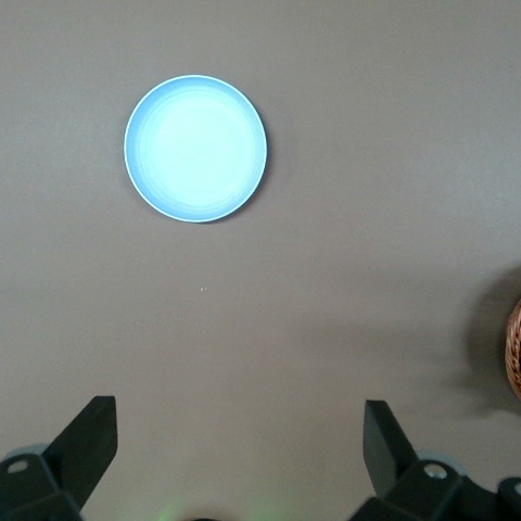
The picture puts the blue plate at a depth of 23.5 inches.
To fit around the blue plate, the fingers should spread 7.8 inches.
